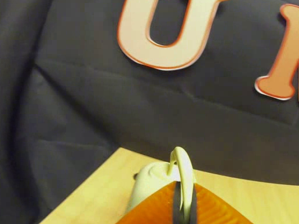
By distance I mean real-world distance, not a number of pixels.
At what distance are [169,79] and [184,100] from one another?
0.086 m

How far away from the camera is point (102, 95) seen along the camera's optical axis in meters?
0.634

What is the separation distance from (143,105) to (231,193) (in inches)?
18.35

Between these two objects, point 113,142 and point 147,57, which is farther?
point 113,142

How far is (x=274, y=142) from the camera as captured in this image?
518 mm

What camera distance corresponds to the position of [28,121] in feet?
2.189

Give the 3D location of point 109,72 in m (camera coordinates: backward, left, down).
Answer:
(-0.593, 0.137, -0.145)

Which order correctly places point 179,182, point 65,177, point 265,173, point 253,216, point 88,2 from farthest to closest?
point 65,177, point 265,173, point 88,2, point 253,216, point 179,182

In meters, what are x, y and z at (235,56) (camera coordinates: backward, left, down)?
(-0.444, -0.230, -0.174)

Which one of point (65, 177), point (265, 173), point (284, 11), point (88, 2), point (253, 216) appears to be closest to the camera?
point (284, 11)

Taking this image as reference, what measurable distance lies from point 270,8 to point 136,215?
0.575m

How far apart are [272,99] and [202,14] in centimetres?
35.0

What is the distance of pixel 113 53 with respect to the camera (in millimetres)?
562

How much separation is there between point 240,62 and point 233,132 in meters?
0.256

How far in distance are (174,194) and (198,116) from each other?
1.534ft

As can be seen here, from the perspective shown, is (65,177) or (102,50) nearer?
(102,50)

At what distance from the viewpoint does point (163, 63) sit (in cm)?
52.0

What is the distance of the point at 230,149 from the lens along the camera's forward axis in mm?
581

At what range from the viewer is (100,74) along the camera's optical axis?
60.3cm

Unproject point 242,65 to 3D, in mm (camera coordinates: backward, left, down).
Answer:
(-448, -252, -148)

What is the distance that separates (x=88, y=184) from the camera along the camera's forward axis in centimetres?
52.1

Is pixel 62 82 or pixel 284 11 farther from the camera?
pixel 62 82

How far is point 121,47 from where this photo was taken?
545mm
